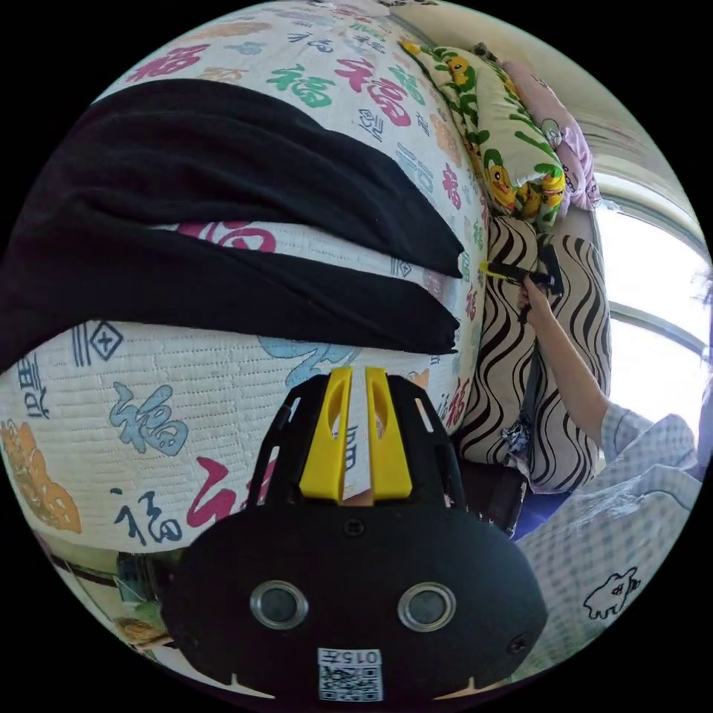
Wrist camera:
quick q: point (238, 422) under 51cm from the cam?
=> Yes.
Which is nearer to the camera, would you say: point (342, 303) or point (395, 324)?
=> point (342, 303)
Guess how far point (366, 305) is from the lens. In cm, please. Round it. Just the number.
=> 29
